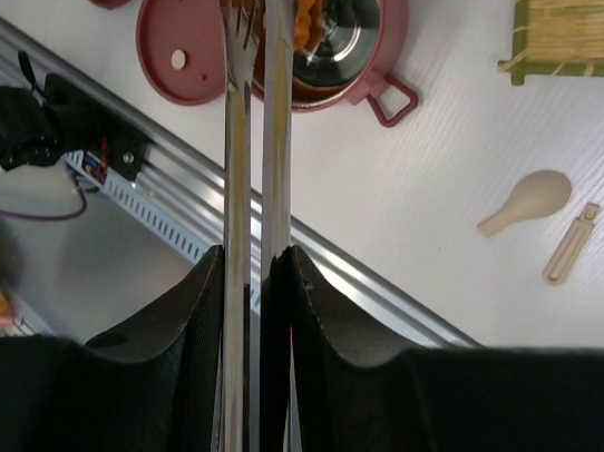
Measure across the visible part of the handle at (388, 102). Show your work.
True size ≈ 3.6 cm
Endpoints: (375, 116), (406, 85)
Size in pixels = sqrt((406 - 375)^2 + (116 - 85)^2) = 44 px
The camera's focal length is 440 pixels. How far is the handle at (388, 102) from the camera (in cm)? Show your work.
Distance from the camera = focal length * true size / size in pixels = 440 * 3.6 / 44 = 36.0 cm
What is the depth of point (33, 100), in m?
0.496
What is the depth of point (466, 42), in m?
0.343
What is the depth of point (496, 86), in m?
0.339
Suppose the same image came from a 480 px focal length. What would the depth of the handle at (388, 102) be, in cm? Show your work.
Distance from the camera = focal length * true size / size in pixels = 480 * 3.6 / 44 = 39.3 cm
